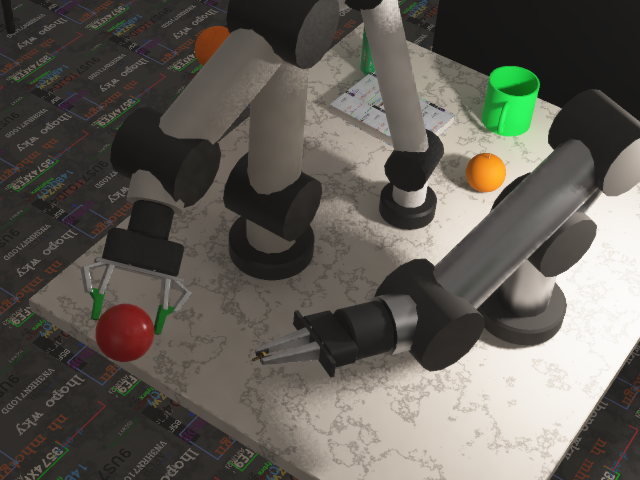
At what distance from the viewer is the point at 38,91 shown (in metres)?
3.410

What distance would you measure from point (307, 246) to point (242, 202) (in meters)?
0.140

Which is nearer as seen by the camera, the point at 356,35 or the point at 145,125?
the point at 145,125

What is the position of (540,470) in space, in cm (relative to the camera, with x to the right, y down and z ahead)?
(30.0, 31.4, 155.9)

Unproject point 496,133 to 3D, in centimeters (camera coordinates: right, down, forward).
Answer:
(31.7, -19.1, 205.3)

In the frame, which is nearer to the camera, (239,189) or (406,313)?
(406,313)

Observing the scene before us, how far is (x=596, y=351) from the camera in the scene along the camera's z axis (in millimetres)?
1712

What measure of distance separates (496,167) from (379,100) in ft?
0.931

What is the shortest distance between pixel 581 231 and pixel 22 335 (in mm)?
1618

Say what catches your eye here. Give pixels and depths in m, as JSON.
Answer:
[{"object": "mug", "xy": [510, 108], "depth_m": 2.006}]

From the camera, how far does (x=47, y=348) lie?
107.73 inches

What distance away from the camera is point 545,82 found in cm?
254.9

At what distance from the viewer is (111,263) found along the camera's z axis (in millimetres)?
1521

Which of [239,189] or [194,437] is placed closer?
[239,189]

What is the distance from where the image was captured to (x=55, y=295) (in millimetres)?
1733

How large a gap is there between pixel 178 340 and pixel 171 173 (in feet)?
0.959

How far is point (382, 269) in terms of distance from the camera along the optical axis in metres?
1.806

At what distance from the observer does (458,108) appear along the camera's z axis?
210.0cm
